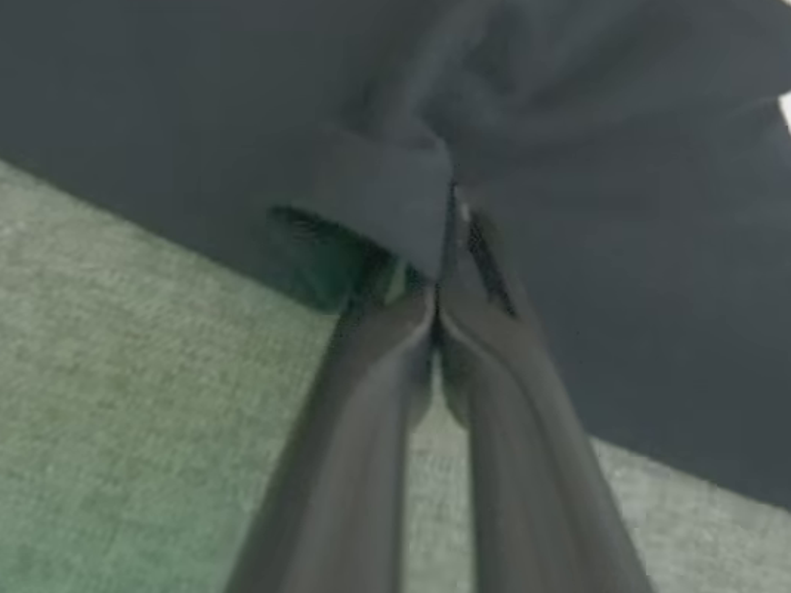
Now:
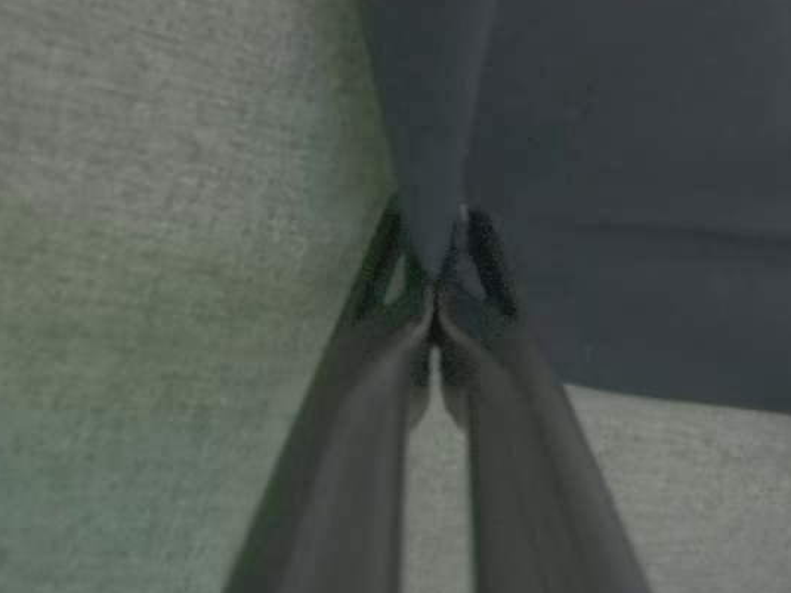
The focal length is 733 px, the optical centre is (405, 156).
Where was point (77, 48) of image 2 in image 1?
out of view
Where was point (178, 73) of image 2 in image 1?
out of view
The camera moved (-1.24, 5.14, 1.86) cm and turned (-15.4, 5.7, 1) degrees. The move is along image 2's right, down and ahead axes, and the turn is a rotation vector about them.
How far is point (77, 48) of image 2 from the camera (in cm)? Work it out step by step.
Same point in image 1: out of view, so can't triangulate
Estimated depth ~ 8.9 cm
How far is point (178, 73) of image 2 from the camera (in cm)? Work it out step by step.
Same point in image 1: out of view, so can't triangulate
Estimated depth ~ 9.3 cm
